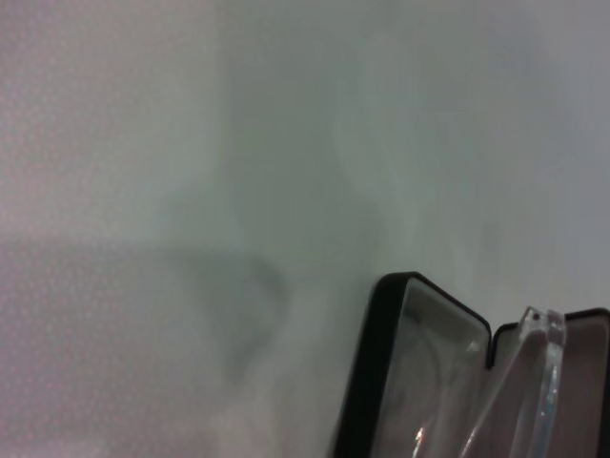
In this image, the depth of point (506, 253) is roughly 29.0 cm.
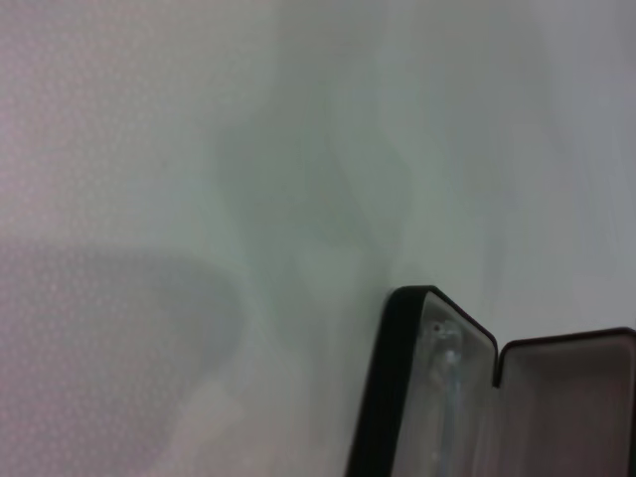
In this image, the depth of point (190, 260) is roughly 13.8 cm.
